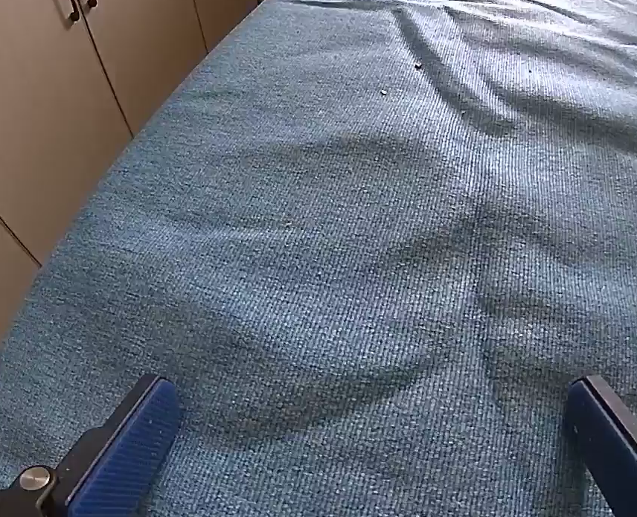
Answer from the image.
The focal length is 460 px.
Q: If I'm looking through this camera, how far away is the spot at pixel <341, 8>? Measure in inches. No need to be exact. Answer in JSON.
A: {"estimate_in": 9}
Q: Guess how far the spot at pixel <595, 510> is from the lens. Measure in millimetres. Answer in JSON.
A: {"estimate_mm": 87}
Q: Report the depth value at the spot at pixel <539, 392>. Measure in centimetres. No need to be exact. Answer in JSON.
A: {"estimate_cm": 11}
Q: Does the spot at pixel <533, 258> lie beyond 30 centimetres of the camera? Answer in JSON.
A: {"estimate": false}
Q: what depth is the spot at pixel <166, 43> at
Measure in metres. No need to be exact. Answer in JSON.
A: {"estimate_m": 1.05}
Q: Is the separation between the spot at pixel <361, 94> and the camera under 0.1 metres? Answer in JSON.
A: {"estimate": false}
